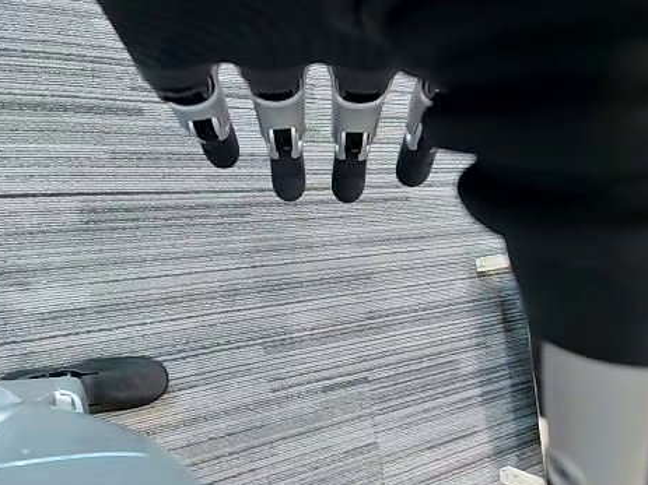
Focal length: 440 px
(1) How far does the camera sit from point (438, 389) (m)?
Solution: ~0.712 meters
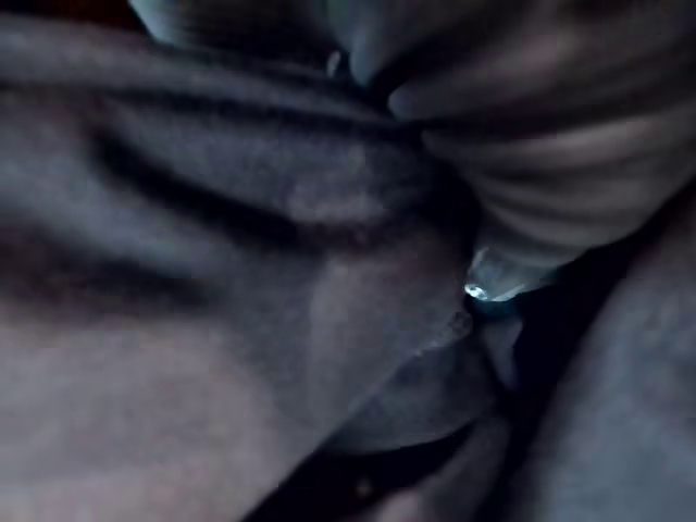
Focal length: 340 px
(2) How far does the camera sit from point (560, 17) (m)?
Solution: ~0.073 meters
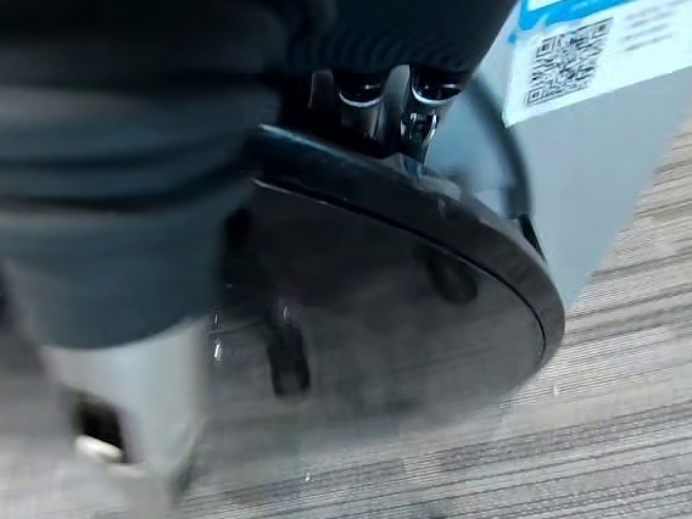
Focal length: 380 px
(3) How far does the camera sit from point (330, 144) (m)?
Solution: ~0.098 meters
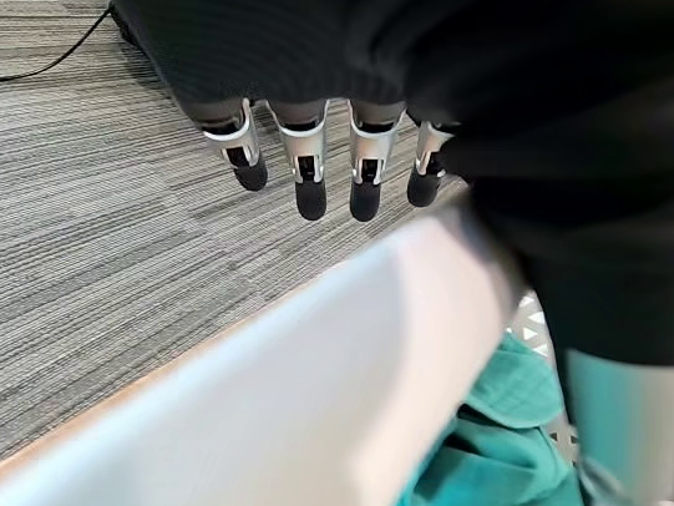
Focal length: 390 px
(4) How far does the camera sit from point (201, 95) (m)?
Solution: ~0.089 meters
